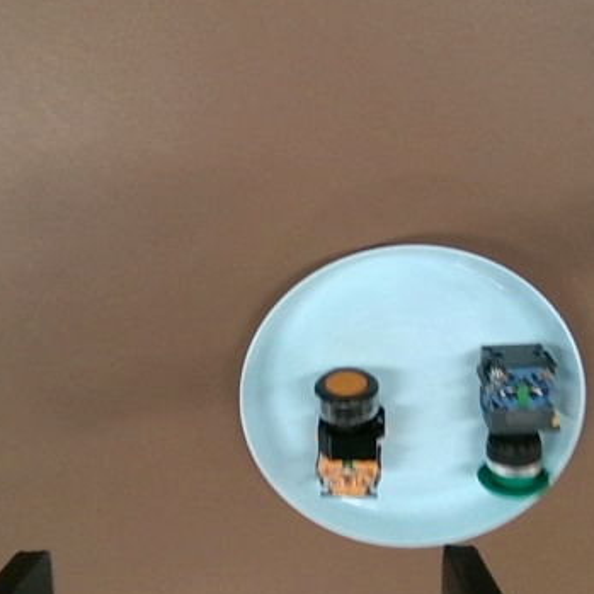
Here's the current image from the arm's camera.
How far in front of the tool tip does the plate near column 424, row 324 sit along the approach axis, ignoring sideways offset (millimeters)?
Around 193 millimeters.
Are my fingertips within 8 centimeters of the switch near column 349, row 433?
Nope.
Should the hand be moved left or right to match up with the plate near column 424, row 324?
Right.
